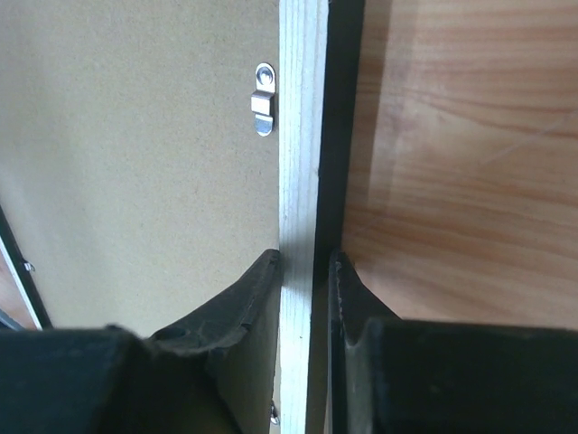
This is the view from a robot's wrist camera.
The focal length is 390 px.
Looking at this photo, what's the depth of pixel <216, 240>? Use centimeters. Format: JSON
Answer:
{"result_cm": 19.1}
Give the 3D distance separating pixel <51, 259> and pixel <216, 240>. Use centimeters. Format: JSON
Answer:
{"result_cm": 22.0}
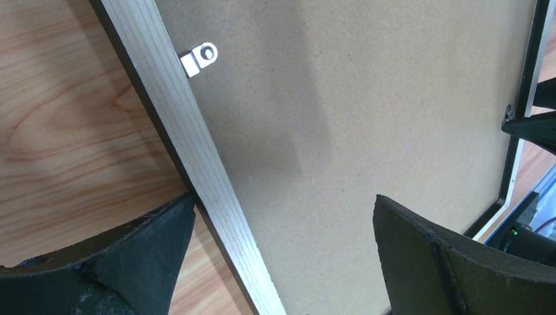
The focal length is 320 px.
Looking at this photo, what's the depth of pixel <158, 67>? Use centimeters. Format: JSON
Answer:
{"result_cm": 11.1}
Give the 3D distance separating pixel <525, 131> and pixel <79, 56>. Use centimeters. Format: JSON
Answer:
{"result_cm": 36.1}
